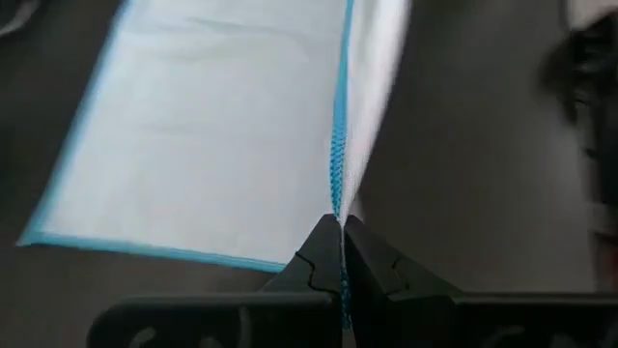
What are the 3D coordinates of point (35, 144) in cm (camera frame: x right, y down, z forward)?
(-19.5, -2.3, 21.8)

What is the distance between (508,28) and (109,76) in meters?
0.365

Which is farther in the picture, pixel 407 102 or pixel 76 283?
pixel 407 102

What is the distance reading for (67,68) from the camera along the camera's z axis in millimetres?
237

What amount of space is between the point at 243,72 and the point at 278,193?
106 millimetres

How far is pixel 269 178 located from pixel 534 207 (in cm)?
21.3

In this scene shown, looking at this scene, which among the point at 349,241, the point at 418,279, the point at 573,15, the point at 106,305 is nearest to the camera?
the point at 418,279

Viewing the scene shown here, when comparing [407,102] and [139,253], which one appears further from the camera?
[407,102]

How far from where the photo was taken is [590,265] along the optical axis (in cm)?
24.1

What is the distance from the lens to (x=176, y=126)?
236mm

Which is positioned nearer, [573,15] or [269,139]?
[269,139]

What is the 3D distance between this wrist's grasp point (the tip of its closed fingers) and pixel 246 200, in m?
0.130

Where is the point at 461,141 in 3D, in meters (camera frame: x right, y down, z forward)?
(0.125, -0.030, 0.261)

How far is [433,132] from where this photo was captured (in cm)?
26.1

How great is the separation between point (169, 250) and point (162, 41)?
170mm

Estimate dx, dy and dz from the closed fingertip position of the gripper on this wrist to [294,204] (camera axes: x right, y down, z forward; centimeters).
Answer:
(-2.3, 0.1, 11.9)

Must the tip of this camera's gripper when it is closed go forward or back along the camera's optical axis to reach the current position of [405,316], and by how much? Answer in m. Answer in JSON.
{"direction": "back", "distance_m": 0.059}

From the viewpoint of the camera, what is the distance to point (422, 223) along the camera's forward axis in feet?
0.773

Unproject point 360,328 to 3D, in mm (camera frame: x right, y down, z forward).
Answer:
(12, 38, 79)

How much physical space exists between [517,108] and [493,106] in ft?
0.074

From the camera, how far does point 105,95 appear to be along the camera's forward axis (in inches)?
9.25

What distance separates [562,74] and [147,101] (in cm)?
37.4

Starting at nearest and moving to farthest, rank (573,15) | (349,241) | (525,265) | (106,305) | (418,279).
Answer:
(418,279) → (349,241) → (106,305) → (525,265) → (573,15)

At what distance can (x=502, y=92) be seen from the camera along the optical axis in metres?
0.282

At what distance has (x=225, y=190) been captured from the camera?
0.227 m

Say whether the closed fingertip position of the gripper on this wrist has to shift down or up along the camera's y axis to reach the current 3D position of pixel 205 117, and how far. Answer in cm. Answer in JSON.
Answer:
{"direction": "up", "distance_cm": 6.5}

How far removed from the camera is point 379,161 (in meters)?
0.247
